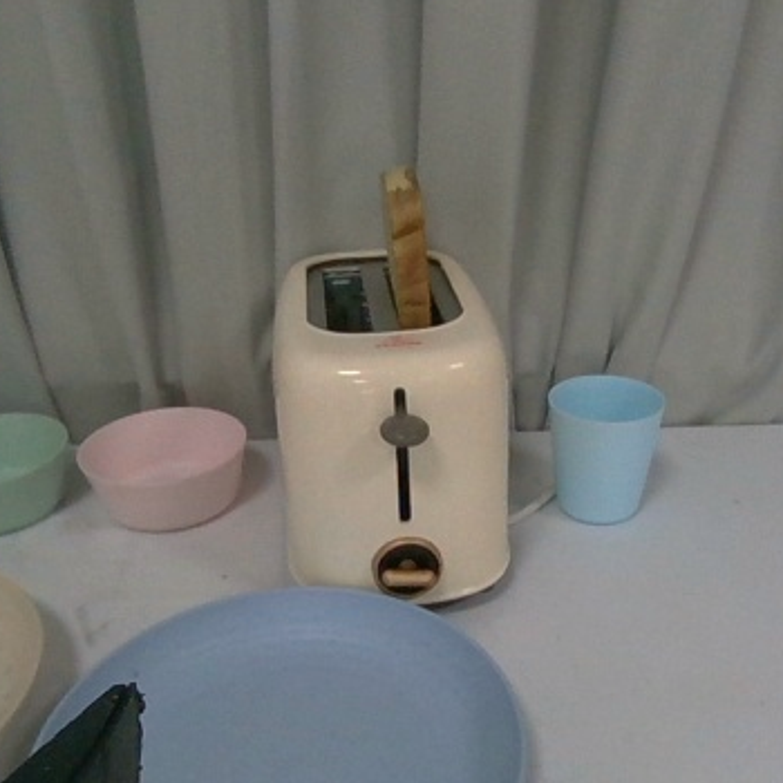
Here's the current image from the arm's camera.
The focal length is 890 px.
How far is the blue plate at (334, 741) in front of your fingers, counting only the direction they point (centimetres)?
24.3

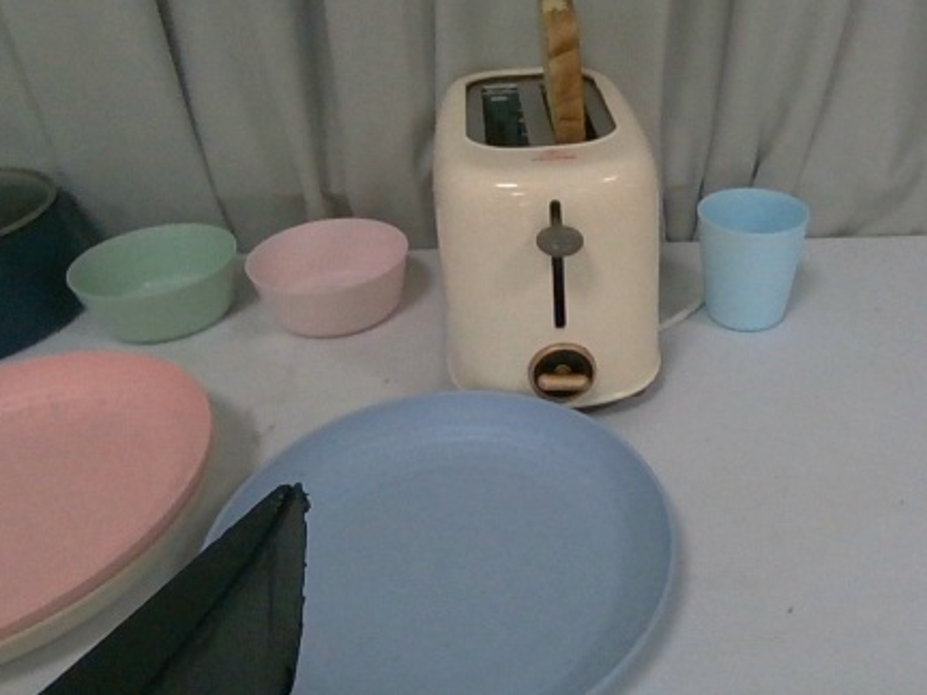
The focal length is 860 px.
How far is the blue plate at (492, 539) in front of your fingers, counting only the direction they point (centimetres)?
24.4

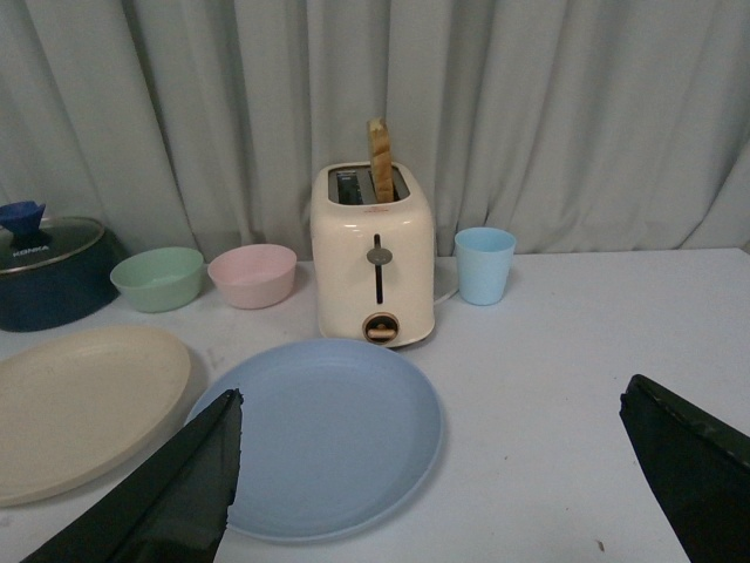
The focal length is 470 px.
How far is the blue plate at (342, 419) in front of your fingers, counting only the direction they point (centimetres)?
24.3

